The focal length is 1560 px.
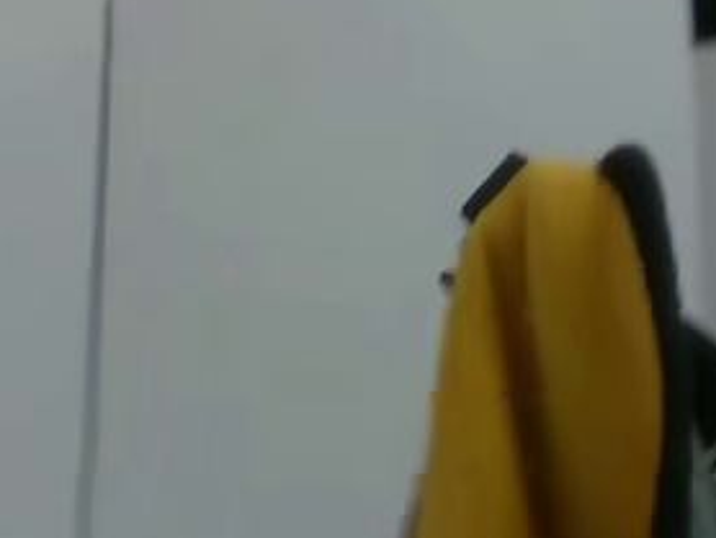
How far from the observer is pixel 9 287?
3.133 feet

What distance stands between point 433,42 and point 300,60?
0.086m

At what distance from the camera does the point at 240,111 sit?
1.001 meters

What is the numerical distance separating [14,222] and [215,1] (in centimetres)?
19.5

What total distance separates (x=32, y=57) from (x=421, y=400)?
1.075 feet

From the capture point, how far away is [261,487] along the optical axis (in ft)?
3.093

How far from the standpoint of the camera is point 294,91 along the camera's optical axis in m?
1.005

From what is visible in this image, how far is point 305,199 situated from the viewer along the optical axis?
98.8 centimetres

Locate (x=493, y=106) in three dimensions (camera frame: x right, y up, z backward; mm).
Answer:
(85, 102, -1003)

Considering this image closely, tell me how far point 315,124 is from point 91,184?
0.481 ft

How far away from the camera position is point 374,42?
1.013 m

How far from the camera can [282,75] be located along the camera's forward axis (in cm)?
100.8

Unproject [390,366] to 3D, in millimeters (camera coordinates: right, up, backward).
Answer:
(20, -60, -963)

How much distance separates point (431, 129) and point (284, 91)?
0.096 metres

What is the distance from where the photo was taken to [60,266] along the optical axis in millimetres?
967

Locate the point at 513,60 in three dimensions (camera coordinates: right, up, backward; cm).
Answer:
(9.8, 13.2, -101.1)

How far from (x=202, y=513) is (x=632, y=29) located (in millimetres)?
407

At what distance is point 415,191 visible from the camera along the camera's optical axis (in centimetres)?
99.0
